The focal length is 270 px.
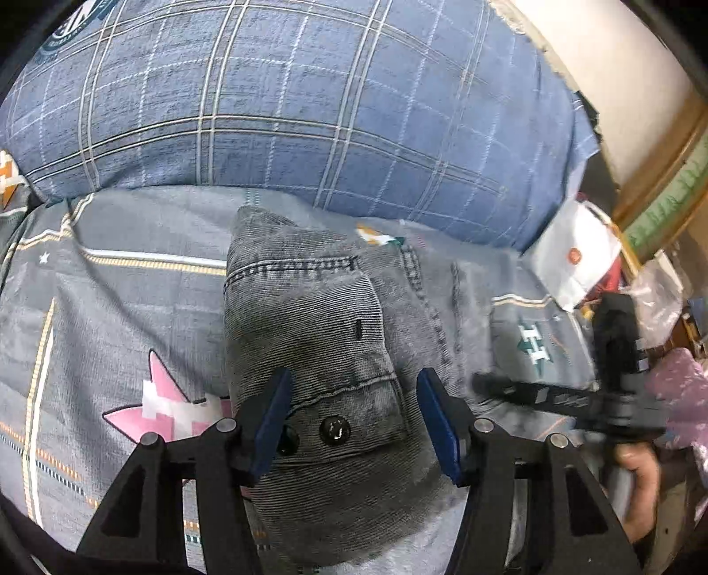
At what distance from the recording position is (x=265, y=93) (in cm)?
21.4

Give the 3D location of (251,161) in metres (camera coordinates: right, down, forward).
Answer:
(-0.119, -0.167, 0.272)

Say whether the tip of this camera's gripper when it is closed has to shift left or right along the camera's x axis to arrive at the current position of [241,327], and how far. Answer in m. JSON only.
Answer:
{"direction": "left", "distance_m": 0.058}

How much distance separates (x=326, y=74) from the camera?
0.715ft

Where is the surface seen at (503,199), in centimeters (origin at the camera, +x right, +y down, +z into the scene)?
(28.6, -20.0, 43.4)

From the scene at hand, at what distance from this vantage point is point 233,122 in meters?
0.226

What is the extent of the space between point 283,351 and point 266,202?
232 millimetres

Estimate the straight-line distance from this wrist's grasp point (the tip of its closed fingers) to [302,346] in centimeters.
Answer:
2.9

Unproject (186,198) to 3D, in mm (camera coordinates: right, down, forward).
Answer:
(-186, -119, 249)

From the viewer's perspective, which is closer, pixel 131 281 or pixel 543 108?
pixel 131 281

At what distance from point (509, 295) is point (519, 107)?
1.118 feet

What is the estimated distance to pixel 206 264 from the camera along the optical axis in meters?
0.225

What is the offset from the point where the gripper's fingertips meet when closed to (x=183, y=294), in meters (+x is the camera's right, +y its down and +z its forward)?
(-0.143, -0.043, 0.070)

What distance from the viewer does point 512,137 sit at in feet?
1.088

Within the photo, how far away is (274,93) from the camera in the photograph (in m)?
0.217

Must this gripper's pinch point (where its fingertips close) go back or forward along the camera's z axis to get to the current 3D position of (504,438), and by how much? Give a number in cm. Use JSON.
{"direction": "back", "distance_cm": 6.3}

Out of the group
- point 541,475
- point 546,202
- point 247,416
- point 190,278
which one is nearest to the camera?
point 541,475

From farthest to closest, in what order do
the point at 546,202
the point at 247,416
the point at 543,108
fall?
the point at 546,202
the point at 543,108
the point at 247,416

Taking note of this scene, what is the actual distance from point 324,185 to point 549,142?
0.455 meters

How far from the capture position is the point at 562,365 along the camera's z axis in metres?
0.422

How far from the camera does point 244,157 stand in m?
0.265

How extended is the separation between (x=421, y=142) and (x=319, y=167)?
0.144m

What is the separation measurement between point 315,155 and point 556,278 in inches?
22.17

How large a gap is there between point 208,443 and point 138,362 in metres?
0.149

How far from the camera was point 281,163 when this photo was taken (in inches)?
11.35

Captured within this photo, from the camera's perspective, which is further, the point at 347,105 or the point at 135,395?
the point at 347,105
